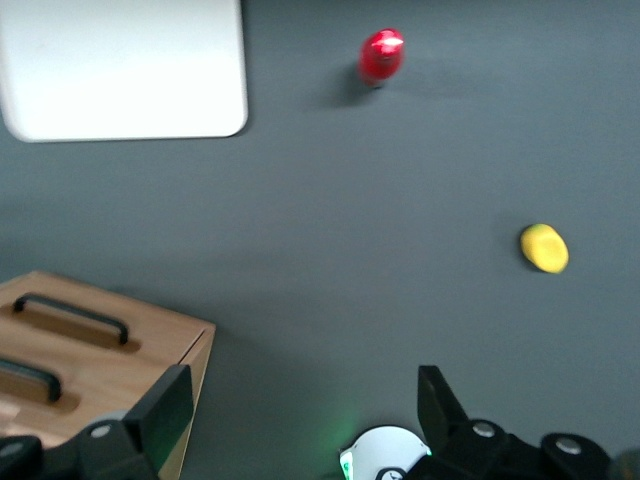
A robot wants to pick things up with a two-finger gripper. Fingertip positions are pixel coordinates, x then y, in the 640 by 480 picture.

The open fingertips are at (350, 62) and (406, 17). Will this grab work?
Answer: Yes

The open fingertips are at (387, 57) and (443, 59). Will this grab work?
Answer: No

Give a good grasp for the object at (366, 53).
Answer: [[358, 41], [406, 67]]

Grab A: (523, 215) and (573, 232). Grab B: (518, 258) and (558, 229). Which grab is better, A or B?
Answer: B

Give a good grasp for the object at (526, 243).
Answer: [[515, 260], [565, 235]]

